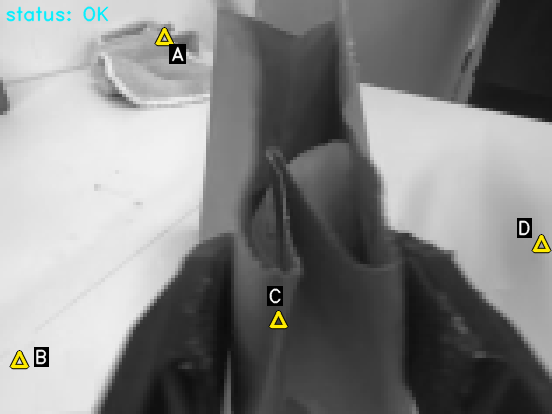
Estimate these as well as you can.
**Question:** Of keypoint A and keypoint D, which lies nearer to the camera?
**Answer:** keypoint D

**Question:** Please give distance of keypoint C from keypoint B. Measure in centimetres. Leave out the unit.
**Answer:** 19.4

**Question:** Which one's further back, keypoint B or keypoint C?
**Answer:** keypoint B

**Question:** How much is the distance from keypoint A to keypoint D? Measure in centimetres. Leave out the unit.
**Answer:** 57.9

